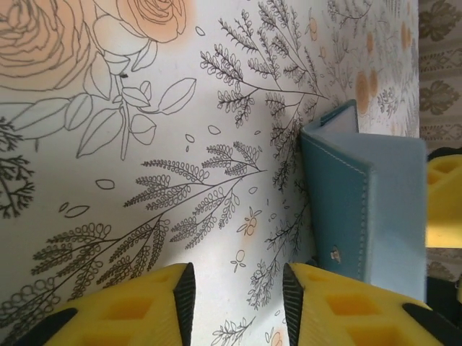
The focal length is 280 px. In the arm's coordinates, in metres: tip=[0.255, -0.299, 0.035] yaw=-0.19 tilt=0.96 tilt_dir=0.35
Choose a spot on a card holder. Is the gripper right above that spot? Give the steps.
Card holder: at (361, 209)
Where the gripper would land: (196, 263)
Error right in the picture: about 0.047 m
Error up in the picture: about 0.018 m
Picture right, in the arm's axes = (cos(yaw), sin(yaw)) = (cos(-0.19), sin(-0.19)) = (0.982, -0.189)
Picture up, in the arm's axes = (-sin(yaw), cos(yaw)) = (0.189, 0.982)
Move = error right * picture right + error up * picture up = 0.047 * (0.982, -0.189) + 0.018 * (0.189, 0.982) = (0.050, 0.009) m
New position = tip + move = (0.255, -0.299) + (0.050, 0.009) = (0.305, -0.290) m
Distance to move = sqrt(0.050^2 + 0.009^2) = 0.051 m
Lined up (within 0.02 m)? 0.051 >= 0.02, so no
